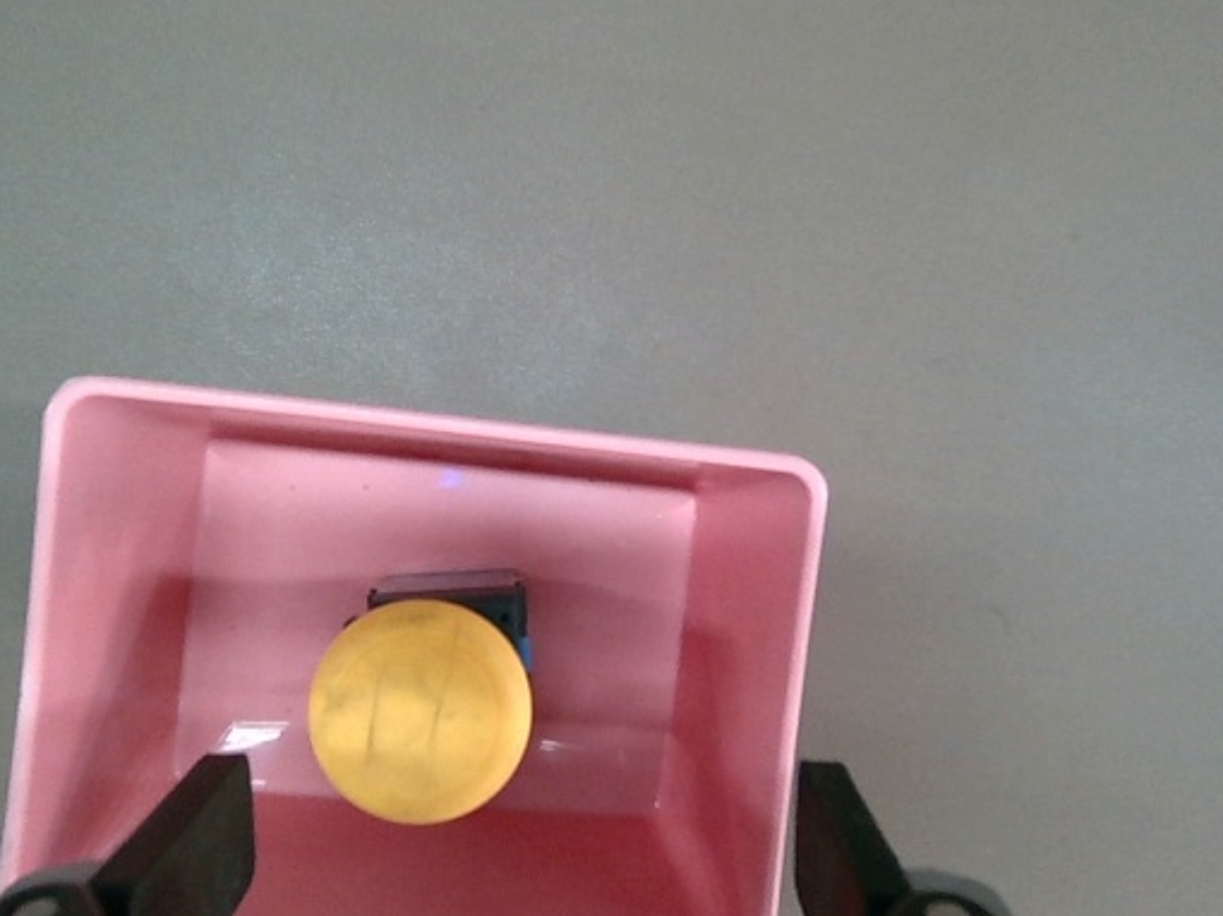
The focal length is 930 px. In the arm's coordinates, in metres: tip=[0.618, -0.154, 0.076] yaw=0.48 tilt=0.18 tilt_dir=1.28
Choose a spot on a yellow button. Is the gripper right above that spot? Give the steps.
Yellow button: pixel (420, 689)
Where the gripper would land: (511, 680)
Gap right in the image: about -0.019 m
Gap up in the image: about 0.018 m
Image right, in the arm's axes = (cos(yaw), sin(yaw)) = (cos(0.48), sin(0.48)) = (0.887, 0.462)
Image up, in the arm's axes = (-sin(yaw), cos(yaw)) = (-0.462, 0.887)
Move = gap right * image right + gap up * image up = -0.019 * (0.887, 0.462) + 0.018 * (-0.462, 0.887) = (-0.025, 0.007) m
Goal = tip + move = (0.618, -0.154) + (-0.025, 0.007) = (0.593, -0.147) m
Distance to move = sqrt((-0.025)^2 + 0.007^2) = 0.026 m
Lined up (within 0.02 m)? 0.026 >= 0.02, so no
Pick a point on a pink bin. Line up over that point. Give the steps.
Pink bin: pixel (217, 526)
Where the gripper would land: (511, 680)
Gap right in the image: about -0.073 m
Gap up in the image: about 0.041 m
Image right, in the arm's axes = (cos(yaw), sin(yaw)) = (cos(0.48), sin(0.48)) = (0.887, 0.462)
Image up, in the arm's axes = (-sin(yaw), cos(yaw)) = (-0.462, 0.887)
Move = gap right * image right + gap up * image up = -0.073 * (0.887, 0.462) + 0.041 * (-0.462, 0.887) = (-0.084, 0.003) m
Goal = tip + move = (0.618, -0.154) + (-0.084, 0.003) = (0.534, -0.151) m
Distance to move = sqrt((-0.084)^2 + 0.003^2) = 0.084 m
Already lined up (within 0.02 m)? 0.084 >= 0.02, so no
